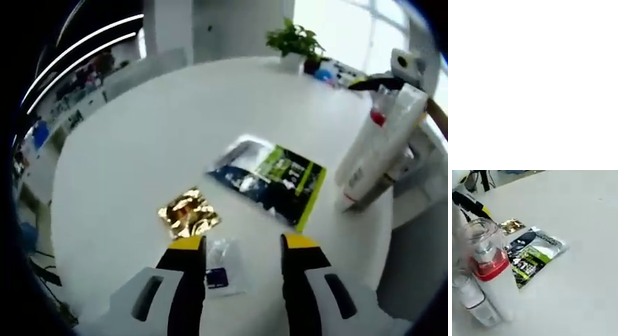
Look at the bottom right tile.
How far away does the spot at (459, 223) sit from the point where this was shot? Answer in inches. approximately 5.4 inches
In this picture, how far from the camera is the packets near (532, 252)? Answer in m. approximately 0.334 meters
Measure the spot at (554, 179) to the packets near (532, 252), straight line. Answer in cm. approximately 50.0 centimeters
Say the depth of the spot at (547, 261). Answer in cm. approximately 30.9 centimeters
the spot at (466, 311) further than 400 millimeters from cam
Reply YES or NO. NO
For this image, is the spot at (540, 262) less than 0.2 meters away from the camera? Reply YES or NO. NO
